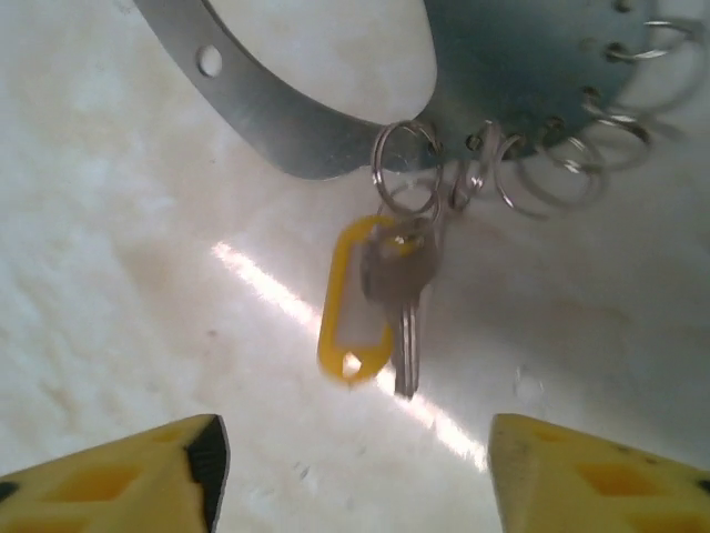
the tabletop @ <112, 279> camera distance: 16.1 cm
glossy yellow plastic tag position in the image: <353, 322>
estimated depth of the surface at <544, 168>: 10.7 cm
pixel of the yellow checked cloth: not in frame
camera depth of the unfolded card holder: no unfolded card holder visible
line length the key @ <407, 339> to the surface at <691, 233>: 7.2 cm
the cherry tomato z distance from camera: no cherry tomato visible
